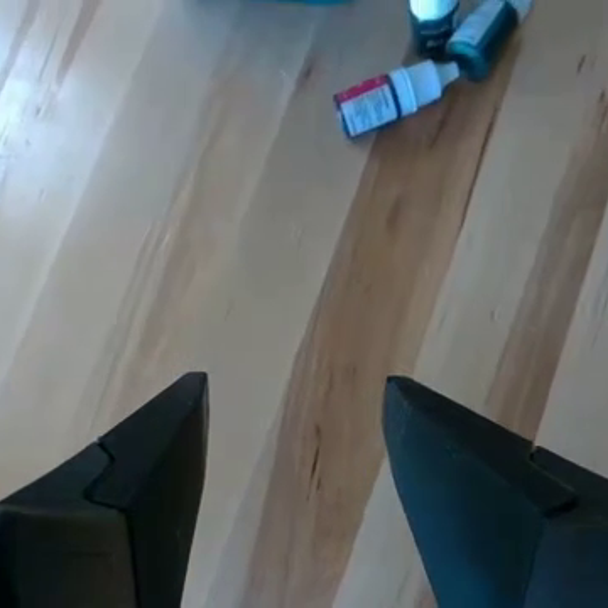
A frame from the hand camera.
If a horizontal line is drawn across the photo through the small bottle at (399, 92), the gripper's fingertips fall below it.
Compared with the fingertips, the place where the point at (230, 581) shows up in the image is lower.
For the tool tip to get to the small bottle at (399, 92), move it 0.044 meters to the right, 0.062 meters up and 0.128 meters forward.
